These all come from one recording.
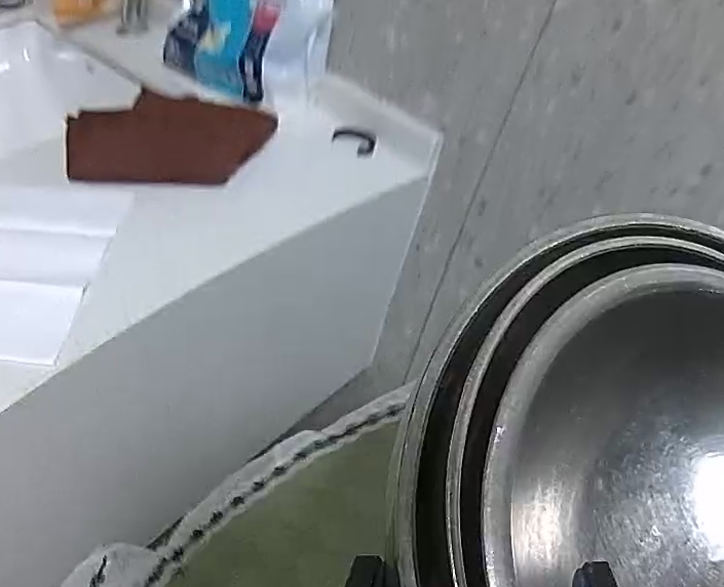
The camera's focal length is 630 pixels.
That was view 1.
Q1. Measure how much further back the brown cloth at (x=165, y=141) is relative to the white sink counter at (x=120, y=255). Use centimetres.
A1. 12.4 cm.

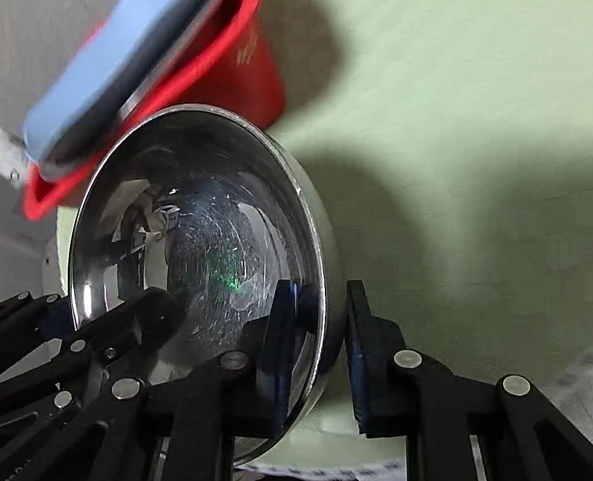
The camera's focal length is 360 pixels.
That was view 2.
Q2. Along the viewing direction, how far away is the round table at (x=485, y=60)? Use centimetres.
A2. 15.5 cm.

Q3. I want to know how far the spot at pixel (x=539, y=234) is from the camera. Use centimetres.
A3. 12.5 cm.

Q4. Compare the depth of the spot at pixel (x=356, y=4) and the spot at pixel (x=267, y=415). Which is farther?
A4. The spot at pixel (x=356, y=4).

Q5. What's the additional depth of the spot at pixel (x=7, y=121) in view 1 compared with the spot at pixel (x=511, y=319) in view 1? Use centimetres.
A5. 60.0 cm.

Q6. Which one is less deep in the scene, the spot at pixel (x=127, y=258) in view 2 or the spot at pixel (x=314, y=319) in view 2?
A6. The spot at pixel (x=314, y=319) in view 2.

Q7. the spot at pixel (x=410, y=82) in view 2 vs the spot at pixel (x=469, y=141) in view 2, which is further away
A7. The spot at pixel (x=410, y=82) in view 2.

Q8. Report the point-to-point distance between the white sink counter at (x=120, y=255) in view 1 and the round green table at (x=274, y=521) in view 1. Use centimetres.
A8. 34.6 cm.

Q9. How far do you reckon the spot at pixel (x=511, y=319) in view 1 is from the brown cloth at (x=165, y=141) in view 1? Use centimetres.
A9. 63.3 cm.

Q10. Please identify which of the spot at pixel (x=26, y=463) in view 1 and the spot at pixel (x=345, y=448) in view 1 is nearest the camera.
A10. The spot at pixel (x=345, y=448) in view 1.

